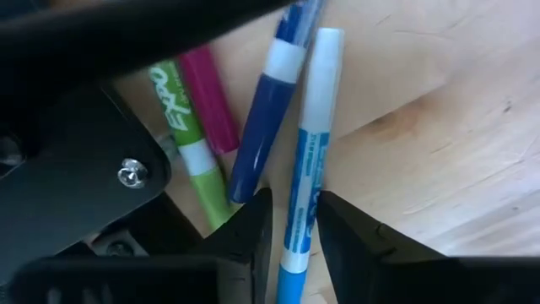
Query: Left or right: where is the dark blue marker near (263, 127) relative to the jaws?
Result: Left.
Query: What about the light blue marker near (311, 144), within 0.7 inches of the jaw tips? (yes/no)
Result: No.
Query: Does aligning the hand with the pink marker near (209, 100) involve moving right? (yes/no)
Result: No.
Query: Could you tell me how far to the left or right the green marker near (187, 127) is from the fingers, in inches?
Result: Left 1.5 inches.
